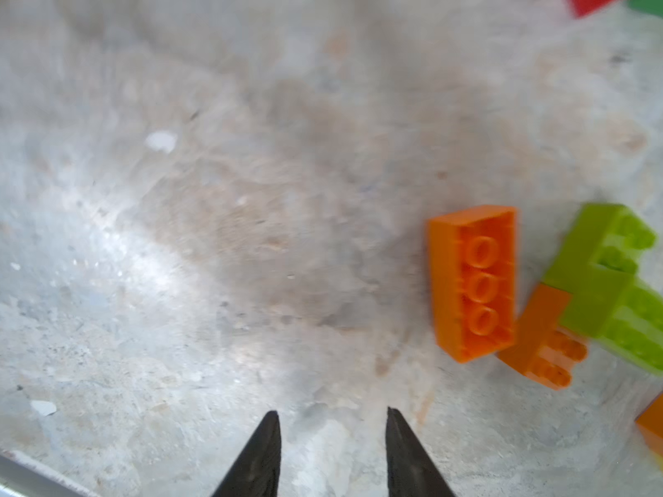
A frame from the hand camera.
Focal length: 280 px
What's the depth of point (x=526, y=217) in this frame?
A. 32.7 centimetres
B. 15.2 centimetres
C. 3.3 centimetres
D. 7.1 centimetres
B.
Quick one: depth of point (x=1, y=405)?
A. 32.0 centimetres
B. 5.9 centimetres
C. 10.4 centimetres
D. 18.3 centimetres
C.
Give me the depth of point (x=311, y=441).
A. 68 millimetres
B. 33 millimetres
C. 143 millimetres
C.
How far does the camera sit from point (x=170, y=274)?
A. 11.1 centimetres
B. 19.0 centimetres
A.
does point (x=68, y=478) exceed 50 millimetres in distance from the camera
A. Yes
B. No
A.
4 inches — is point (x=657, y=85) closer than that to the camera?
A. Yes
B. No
B.
